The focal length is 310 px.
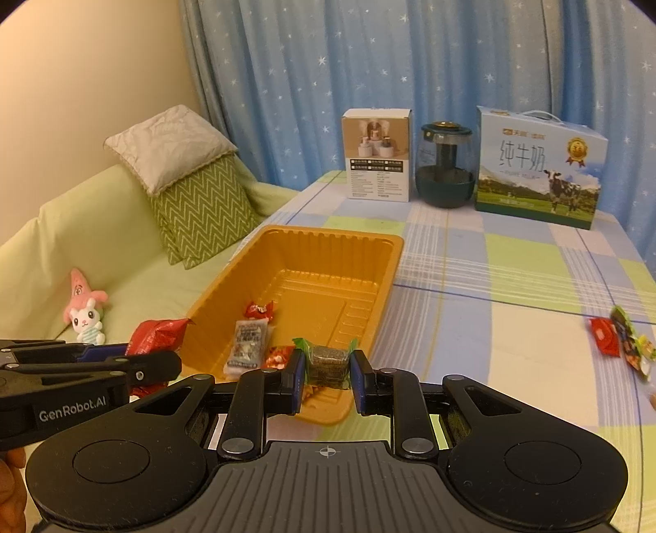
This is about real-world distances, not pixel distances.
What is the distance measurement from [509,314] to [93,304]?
1.246 meters

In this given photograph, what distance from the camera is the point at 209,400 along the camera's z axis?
0.082 metres

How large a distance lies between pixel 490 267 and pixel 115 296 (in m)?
1.288

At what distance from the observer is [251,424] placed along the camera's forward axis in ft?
0.213

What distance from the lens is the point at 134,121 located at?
1.064 metres

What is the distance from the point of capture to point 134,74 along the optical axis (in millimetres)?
970

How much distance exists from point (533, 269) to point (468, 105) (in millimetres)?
558

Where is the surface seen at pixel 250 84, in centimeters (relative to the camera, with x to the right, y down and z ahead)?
(-34.4, -88.8, 112.9)

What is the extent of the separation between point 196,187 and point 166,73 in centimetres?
73.1

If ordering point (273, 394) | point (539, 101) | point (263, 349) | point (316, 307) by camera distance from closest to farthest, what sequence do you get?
point (273, 394)
point (263, 349)
point (316, 307)
point (539, 101)

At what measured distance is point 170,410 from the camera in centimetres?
7.5

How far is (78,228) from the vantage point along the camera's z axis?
0.890m

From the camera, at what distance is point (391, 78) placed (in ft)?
2.466

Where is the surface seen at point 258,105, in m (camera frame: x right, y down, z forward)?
(-0.313, -0.801, 1.193)

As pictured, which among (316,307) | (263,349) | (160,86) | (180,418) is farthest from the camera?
(160,86)

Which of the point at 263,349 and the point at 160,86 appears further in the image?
the point at 160,86

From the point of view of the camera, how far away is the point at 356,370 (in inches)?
4.38

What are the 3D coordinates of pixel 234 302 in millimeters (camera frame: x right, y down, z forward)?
(-121, 25, 385)

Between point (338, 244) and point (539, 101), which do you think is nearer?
point (338, 244)

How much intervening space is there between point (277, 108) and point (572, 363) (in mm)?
1268

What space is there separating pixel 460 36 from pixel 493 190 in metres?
0.469

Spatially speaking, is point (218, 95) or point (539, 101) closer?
point (539, 101)

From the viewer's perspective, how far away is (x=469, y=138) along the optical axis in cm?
48.8
